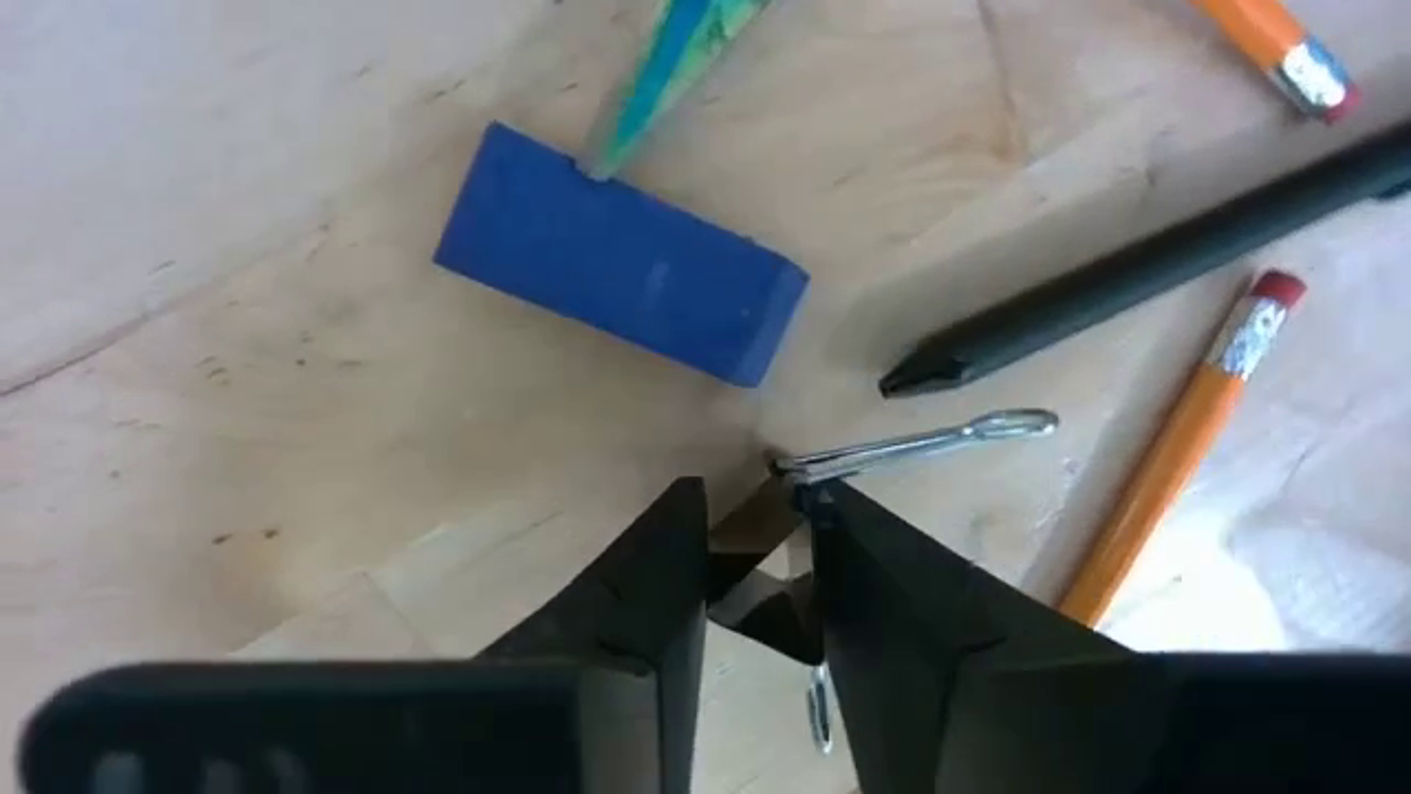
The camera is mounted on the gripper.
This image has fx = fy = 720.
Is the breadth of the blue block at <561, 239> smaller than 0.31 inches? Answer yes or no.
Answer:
no
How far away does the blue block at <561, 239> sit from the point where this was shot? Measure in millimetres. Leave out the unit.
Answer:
94
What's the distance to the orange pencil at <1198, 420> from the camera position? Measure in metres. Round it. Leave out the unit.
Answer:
0.13
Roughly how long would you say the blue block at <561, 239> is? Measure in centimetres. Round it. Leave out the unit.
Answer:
5
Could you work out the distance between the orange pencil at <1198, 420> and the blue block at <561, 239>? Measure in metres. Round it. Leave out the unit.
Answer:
0.12
